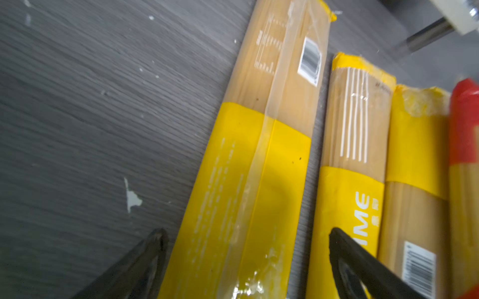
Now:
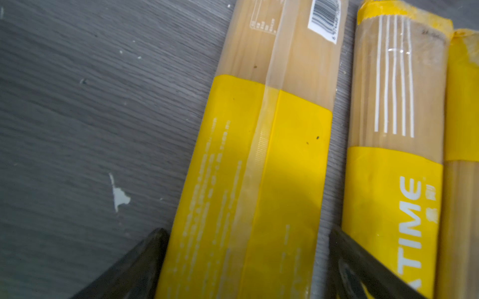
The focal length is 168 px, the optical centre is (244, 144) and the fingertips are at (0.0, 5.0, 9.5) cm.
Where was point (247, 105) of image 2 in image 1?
[250, 129]
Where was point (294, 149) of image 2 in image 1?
[282, 166]
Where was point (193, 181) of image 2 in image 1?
[204, 188]
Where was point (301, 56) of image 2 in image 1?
[291, 94]
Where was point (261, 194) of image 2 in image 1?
[257, 201]
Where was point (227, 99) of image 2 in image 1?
[233, 123]
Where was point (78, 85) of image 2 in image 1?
[99, 95]
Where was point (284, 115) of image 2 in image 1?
[276, 139]
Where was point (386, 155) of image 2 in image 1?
[347, 175]
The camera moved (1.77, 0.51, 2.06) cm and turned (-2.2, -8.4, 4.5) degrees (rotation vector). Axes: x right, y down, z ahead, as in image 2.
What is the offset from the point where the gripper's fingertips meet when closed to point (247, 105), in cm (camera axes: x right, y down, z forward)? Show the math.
Match in image 1: (250, 129)
Lens distortion: small
With the camera's turn undone = (250, 129) rotated by (2.2, 8.4, -4.5) degrees = (274, 121)
Parallax in x = 274 - 247 = 27 px
Pixels from centre = 274 - 244 = 30 px
Depth = (focal length × move right - pixels from centre × move ahead) / parallax = (168 × 1.77 - 30 × 2.06) / 27 = (297.36 - 61.8) / 27 = 235.56 / 27 = 8.7 cm
Right of the camera = (x - centre x) × depth / focal length = (247 - 244) × 8.7 / 168 = 0.2 cm
Down from the camera = (y - centre y) × depth / focal length = (105 - 144) × 8.7 / 168 = -2.0 cm
From the fingertips = (right, down, depth) - fingertips = (0.2, -2.0, 8.7) - (0.0, 5.0, 9.5) = (0.2, -7.0, -0.8) cm
Between the fingers? no
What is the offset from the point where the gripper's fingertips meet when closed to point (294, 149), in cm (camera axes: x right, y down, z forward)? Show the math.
Match in image 1: (282, 166)
Lens distortion: small
With the camera's turn undone = (282, 166) rotated by (2.2, 8.4, -4.5) degrees = (310, 156)
Parallax in x = 310 - 294 = 16 px
Pixels from centre = 310 - 244 = 66 px
Depth = (focal length × move right - pixels from centre × move ahead) / parallax = (168 × 1.77 - 66 × 2.06) / 16 = (297.36 - 135.96) / 16 = 161.4 / 16 = 10.1 cm
Right of the camera = (x - centre x) × depth / focal length = (294 - 244) × 10.1 / 168 = 3.0 cm
Down from the camera = (y - centre y) × depth / focal length = (149 - 144) × 10.1 / 168 = 0.3 cm
From the fingertips = (right, down, depth) - fingertips = (3.0, 0.3, 10.1) - (0.0, 5.0, 9.5) = (3.0, -4.7, 0.6) cm
Between the fingers? no
